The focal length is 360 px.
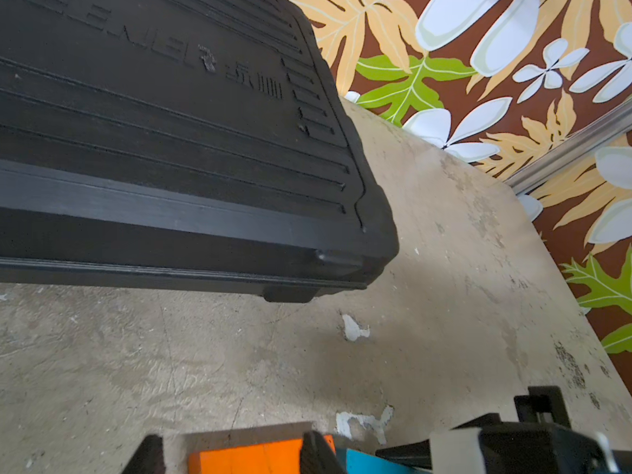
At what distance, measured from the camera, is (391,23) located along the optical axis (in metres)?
0.518

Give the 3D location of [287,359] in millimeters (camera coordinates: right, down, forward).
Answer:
(-21, 79, 248)

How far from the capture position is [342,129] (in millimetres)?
290

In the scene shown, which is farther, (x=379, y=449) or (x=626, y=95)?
(x=626, y=95)

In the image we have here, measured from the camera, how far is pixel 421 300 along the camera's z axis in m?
0.397

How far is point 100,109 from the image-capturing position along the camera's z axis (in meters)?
0.149

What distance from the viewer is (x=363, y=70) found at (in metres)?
0.561

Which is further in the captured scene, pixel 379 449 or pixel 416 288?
pixel 416 288

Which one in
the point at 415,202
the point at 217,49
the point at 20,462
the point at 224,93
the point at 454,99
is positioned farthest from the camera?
the point at 454,99

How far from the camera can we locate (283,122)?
24.5 cm

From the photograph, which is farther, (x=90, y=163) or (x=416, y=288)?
(x=416, y=288)

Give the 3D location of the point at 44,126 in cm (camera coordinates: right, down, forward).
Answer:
(-10.7, -4.1, 12.6)

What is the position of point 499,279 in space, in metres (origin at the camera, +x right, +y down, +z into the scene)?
(0.234, 0.054, 0.549)

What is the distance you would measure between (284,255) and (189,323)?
0.234ft

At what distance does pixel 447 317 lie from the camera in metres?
0.410

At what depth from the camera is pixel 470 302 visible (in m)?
0.462

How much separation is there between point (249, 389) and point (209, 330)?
42mm

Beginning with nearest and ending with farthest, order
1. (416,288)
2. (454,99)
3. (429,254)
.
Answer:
(416,288) → (429,254) → (454,99)

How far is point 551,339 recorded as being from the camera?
21.64 inches

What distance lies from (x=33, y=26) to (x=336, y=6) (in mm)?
403

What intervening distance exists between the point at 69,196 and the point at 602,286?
86.0 cm

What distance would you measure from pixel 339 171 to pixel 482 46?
1.469 ft

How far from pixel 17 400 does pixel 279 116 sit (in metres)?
0.209
